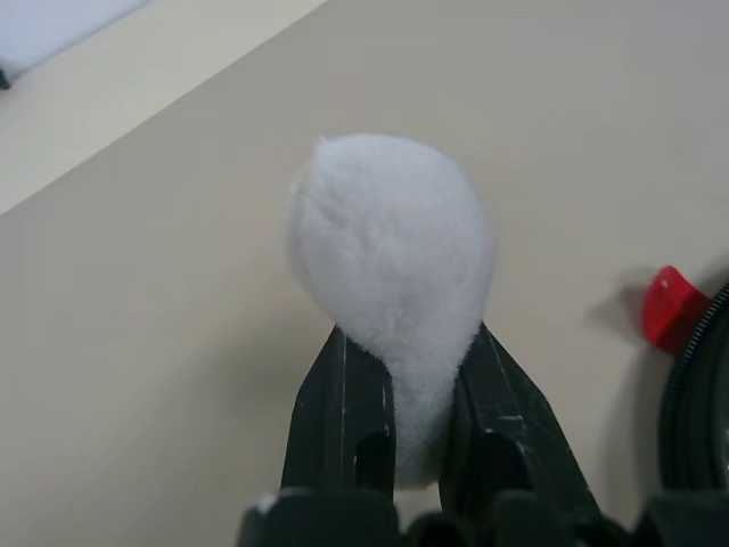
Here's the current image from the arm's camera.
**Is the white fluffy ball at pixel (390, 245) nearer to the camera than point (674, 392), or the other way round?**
The white fluffy ball at pixel (390, 245).

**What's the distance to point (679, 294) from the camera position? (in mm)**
148 mm.

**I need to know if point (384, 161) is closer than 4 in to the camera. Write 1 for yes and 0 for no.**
1

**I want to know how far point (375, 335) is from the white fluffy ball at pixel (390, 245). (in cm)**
1.3 cm.

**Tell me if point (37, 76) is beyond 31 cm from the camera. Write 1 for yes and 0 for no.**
1

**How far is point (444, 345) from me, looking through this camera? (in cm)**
6.6 cm.

